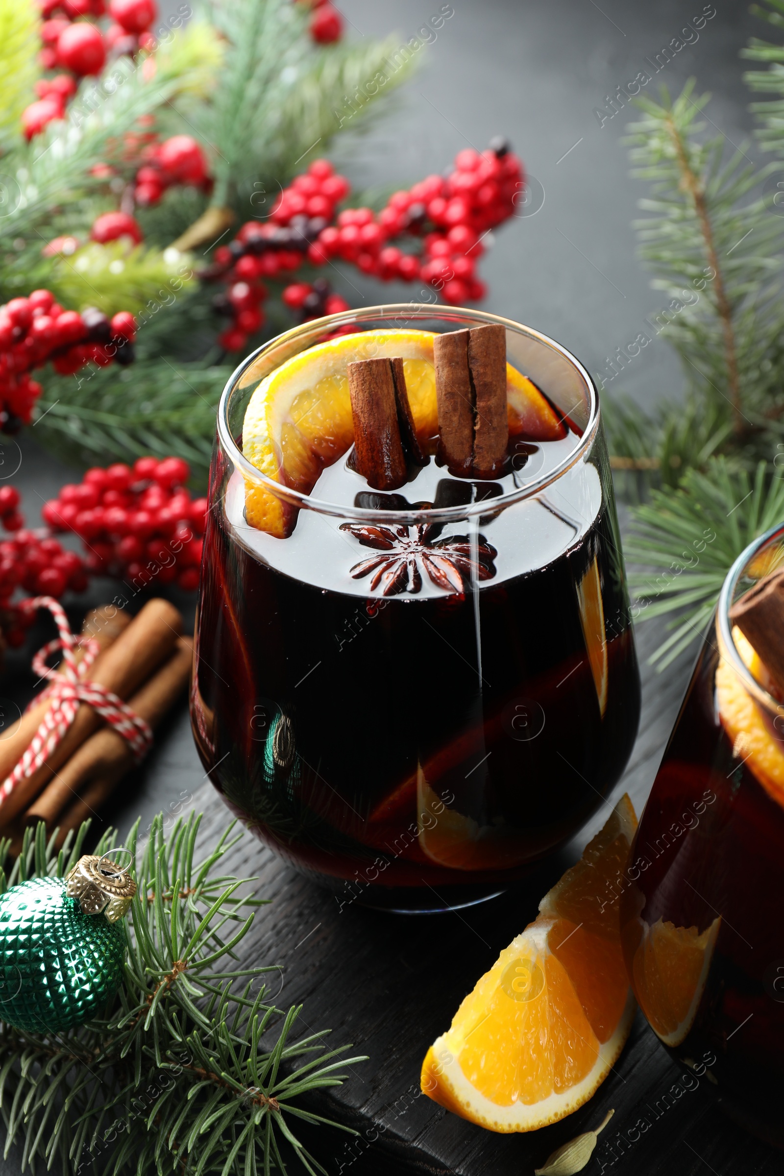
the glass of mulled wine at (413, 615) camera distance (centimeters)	32.4
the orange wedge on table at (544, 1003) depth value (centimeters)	34.7
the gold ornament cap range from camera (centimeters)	34.8
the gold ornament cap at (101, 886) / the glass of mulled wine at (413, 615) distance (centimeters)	8.6
